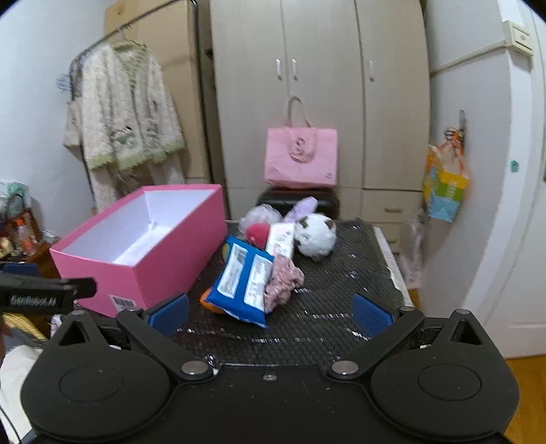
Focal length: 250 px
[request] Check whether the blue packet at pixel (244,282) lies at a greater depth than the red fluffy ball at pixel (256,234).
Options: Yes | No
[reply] No
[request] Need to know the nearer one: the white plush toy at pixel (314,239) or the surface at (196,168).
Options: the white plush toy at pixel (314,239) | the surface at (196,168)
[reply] the white plush toy at pixel (314,239)
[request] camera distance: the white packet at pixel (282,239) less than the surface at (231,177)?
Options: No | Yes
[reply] Yes
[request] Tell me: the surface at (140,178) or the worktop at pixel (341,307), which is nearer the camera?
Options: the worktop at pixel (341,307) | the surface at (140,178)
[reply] the worktop at pixel (341,307)
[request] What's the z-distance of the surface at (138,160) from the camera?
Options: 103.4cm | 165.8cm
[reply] 103.4cm
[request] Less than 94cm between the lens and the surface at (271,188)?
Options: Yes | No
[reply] No
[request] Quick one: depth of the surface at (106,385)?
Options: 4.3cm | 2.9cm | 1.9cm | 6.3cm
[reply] 4.3cm
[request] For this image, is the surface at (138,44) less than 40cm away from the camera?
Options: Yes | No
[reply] No
